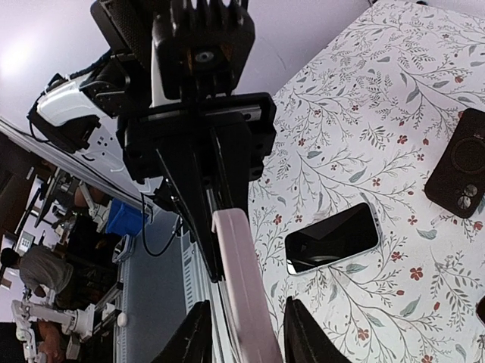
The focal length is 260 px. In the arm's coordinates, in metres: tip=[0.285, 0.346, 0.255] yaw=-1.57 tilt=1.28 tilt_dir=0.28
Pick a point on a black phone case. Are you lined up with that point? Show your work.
Black phone case: pixel (455, 185)
Going straight down, the gripper lands at: (396, 327)
Error right in the picture: about 0.128 m
Error up in the picture: about 0.126 m
Picture right, in the arm's axes = (cos(yaw), sin(yaw)) = (cos(-1.57), sin(-1.57)) = (0.001, -1.000)
Picture up, in the arm's axes = (-sin(yaw), cos(yaw)) = (1.000, 0.001)
Move = error right * picture right + error up * picture up = 0.128 * (0.001, -1.000) + 0.126 * (1.000, 0.001) = (0.126, -0.128) m
New position = tip + move = (0.285, 0.346) + (0.126, -0.128) = (0.411, 0.218) m
Length of the move = sqrt(0.126^2 + (-0.128)^2) = 0.180 m
Lined up (within 0.02 m)? 0.180 >= 0.02, so no
